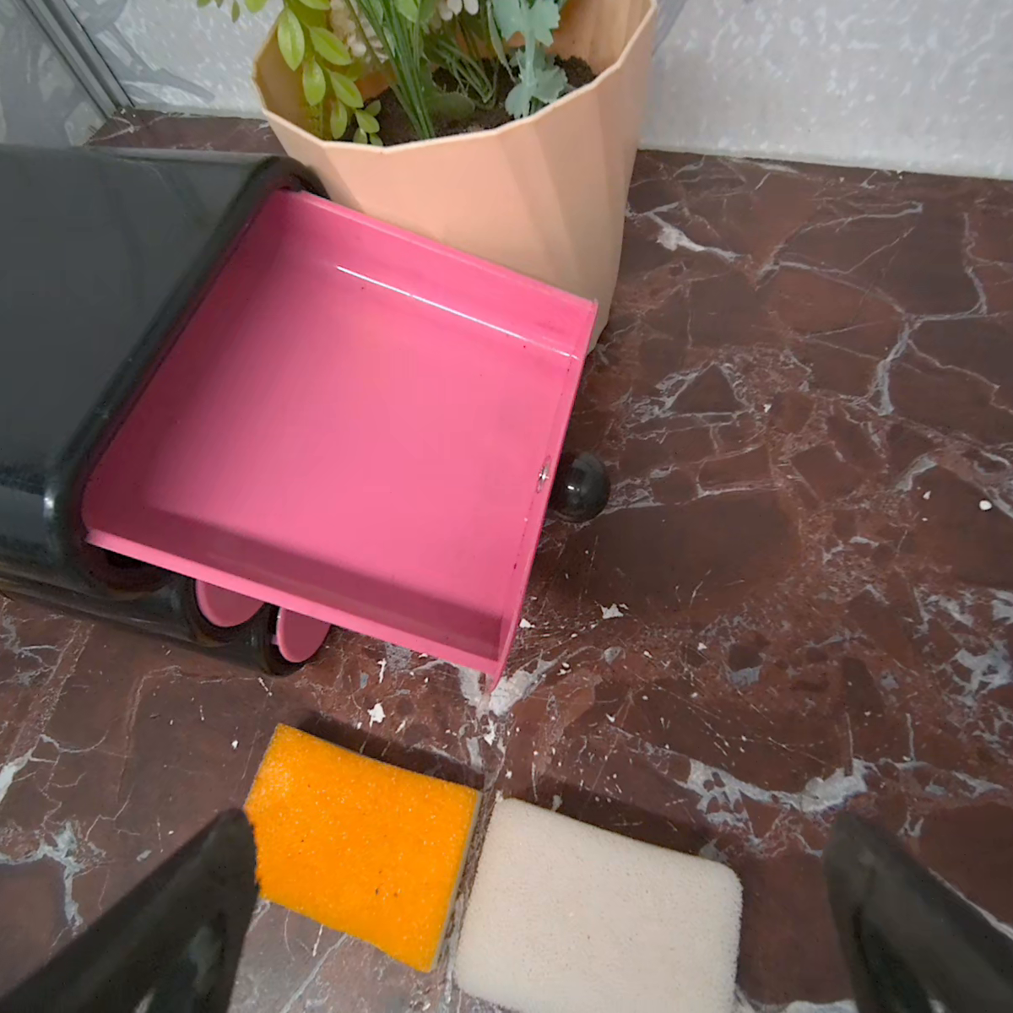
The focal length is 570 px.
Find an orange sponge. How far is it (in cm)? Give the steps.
Location: (363, 828)
Edges: (246, 811), (456, 883)
Span in pixels = √((456 - 246)² + (883 - 811)²) = 222 px
Real span ≈ 11.2 cm
Distance from the camera = focal length × real span / span in pixels = 570 × 11.2 / 222 = 28.8 cm
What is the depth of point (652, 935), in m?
0.236
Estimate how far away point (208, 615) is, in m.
0.252
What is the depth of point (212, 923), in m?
0.083
